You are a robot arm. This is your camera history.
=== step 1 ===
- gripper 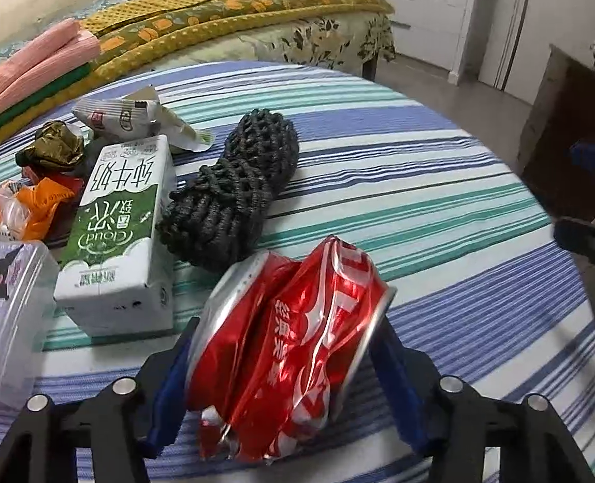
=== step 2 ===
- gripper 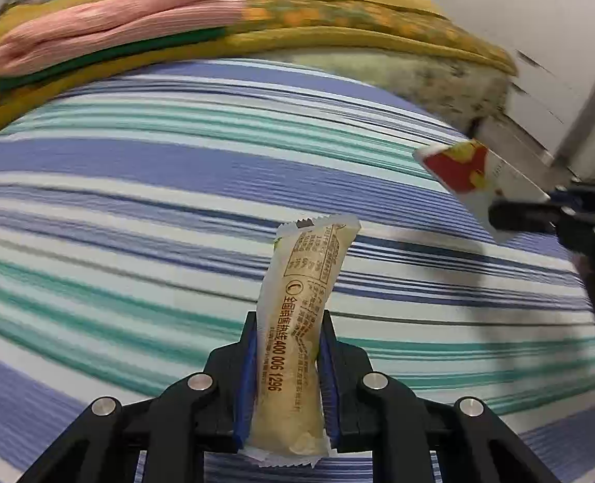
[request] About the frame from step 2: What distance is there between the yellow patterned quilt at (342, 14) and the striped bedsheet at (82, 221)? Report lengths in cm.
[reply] 57.0
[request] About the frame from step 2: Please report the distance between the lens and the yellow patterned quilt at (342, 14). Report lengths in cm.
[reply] 48.8
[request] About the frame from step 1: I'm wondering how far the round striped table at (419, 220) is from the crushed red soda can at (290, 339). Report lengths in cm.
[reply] 13.6
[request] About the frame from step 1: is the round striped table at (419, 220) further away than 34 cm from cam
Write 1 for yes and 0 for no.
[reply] 0
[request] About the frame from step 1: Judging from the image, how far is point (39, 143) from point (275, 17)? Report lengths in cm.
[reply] 69.1
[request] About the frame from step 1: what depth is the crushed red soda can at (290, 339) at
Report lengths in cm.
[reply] 8.8
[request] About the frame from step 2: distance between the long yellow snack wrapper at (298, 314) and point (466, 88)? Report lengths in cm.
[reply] 100.7
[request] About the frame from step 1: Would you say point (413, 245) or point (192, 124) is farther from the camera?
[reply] point (192, 124)
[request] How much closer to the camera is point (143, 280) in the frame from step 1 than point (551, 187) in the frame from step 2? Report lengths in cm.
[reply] 119.4
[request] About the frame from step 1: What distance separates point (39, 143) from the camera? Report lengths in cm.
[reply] 15.5
